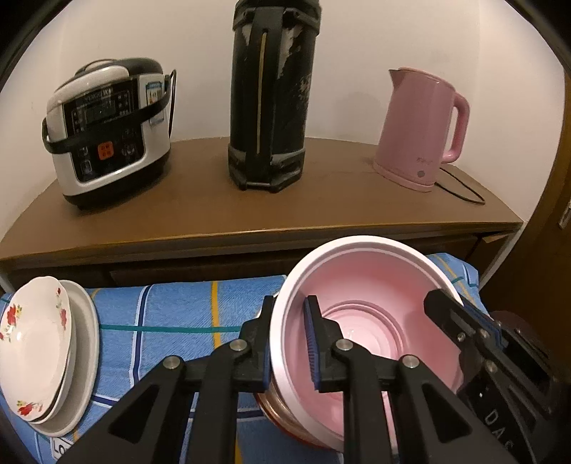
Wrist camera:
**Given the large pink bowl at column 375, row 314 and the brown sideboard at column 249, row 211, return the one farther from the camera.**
brown sideboard

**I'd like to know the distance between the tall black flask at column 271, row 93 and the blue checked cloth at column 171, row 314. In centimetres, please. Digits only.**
24.5

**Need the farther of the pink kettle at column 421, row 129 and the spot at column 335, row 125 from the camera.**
spot at column 335, row 125

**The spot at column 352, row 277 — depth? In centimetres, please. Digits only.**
13.7

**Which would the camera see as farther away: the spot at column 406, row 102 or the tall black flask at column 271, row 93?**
spot at column 406, row 102

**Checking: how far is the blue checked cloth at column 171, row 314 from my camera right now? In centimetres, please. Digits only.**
18.1

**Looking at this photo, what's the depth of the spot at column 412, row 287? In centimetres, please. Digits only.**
12.9

